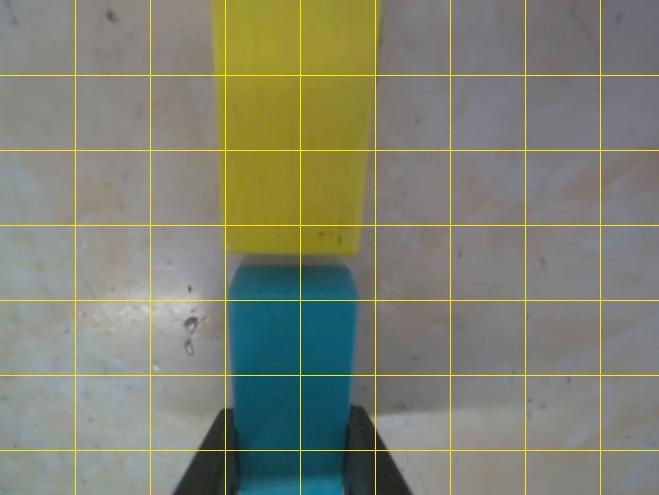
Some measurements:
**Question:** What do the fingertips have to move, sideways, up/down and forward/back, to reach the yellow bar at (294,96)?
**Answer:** Left by 0.001 meters, up by 0.081 meters, forward by 0.001 meters

